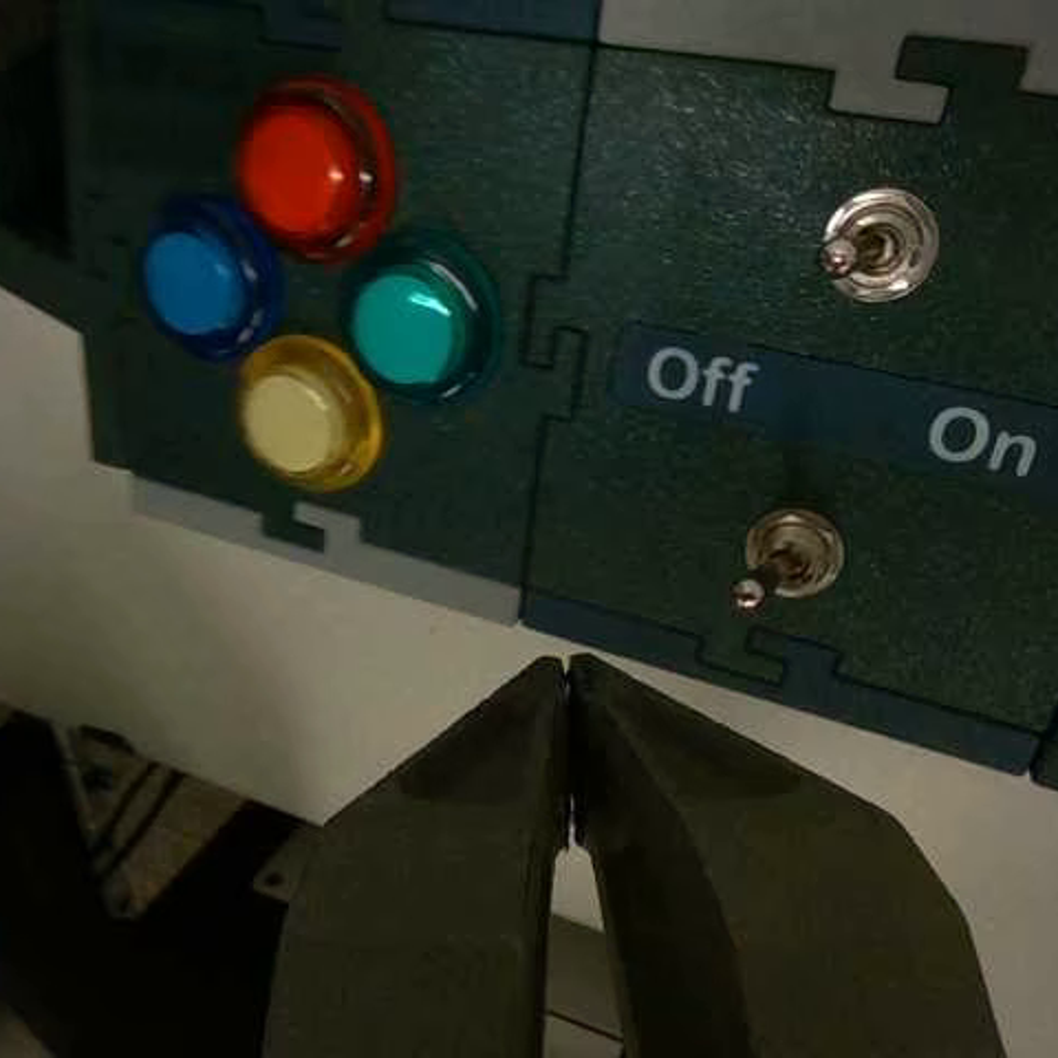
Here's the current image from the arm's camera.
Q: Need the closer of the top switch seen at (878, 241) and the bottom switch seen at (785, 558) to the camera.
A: The closer one is the top switch.
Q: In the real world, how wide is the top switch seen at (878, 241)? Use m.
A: I'd estimate 0.017 meters.
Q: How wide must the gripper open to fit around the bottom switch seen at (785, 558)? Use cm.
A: Somewhere near 1.8 centimeters.
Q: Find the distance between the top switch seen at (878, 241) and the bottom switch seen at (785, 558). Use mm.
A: That's roughly 55 millimeters.
